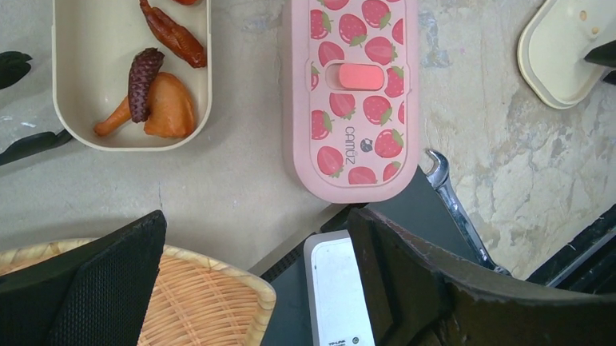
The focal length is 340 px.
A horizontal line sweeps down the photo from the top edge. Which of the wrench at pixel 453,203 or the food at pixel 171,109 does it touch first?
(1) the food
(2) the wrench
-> 1
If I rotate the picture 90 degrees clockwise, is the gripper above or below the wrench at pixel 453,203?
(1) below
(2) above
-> 2
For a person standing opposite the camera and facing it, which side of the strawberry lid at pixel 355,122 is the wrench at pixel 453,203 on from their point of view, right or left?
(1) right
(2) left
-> 2
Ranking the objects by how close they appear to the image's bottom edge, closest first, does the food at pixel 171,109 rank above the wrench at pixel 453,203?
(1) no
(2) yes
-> 1
